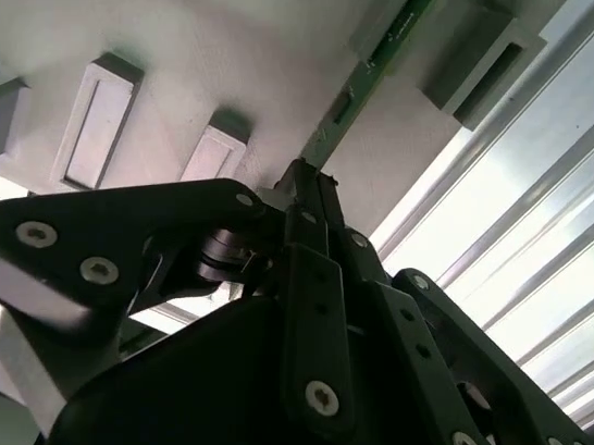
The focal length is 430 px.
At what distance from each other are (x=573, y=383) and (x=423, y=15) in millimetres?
255

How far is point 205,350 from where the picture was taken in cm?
7.3

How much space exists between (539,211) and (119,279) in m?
0.20

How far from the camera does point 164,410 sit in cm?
6.0

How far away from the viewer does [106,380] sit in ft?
0.20

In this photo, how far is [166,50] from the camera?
0.16m

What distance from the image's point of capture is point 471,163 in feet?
0.64

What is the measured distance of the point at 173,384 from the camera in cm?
6.4

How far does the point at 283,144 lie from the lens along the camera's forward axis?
179mm

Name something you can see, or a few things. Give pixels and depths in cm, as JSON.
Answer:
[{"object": "narrow green circuit-board stick", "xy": [399, 33], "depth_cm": 13.6}]

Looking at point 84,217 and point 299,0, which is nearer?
point 84,217

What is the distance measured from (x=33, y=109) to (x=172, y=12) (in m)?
0.07

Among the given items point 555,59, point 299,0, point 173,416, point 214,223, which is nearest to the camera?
point 173,416

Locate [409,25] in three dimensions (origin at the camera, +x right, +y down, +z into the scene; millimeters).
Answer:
(35, -61, 134)

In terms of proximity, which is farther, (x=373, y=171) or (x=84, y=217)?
(x=373, y=171)

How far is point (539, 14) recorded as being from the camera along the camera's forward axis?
0.508ft

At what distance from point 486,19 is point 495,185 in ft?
0.26

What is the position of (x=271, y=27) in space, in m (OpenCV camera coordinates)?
(-0.009, -0.071, 0.155)
